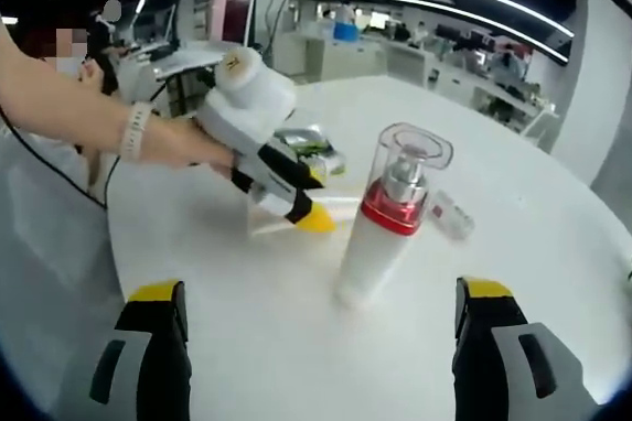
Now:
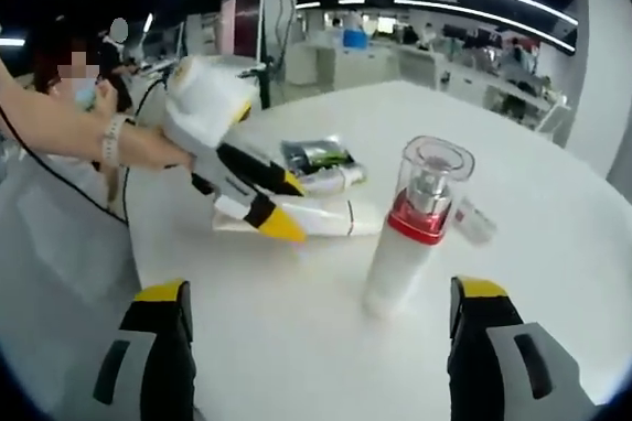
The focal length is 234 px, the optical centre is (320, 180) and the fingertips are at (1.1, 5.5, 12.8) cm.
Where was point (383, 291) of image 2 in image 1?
[355, 281]
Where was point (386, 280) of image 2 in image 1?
[359, 270]
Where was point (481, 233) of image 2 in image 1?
[459, 229]
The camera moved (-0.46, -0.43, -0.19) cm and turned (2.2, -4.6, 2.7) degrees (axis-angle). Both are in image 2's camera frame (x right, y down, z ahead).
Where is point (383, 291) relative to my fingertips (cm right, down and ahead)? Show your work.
Match in image 1: (355, 281)
Lens distortion: too large to triangulate
Estimated depth ≈ 16.6 cm
Right of the camera ≈ 5.0 cm
Down from the camera ≈ 8.8 cm
From the fingertips = (right, down, depth) - fingertips = (5.0, 8.8, 16.6) - (1.1, 5.5, 12.8) = (3.9, 3.3, 3.8) cm
Between the fingers? no
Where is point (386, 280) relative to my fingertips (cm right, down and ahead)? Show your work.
Match in image 1: (359, 270)
Lens distortion: small
Corrected for the turn = (359, 270) rotated by (-2.2, 4.6, -2.7) degrees = (384, 280)
Parallax in x = 384 - 386 = -2 px, too small to triangulate
Estimated depth ≈ 15.6 cm
Right of the camera ≈ 4.8 cm
Down from the camera ≈ 7.3 cm
From the fingertips = (right, down, depth) - fingertips = (4.8, 7.3, 15.6) - (1.1, 5.5, 12.8) = (3.7, 1.8, 2.8) cm
Between the fingers? no
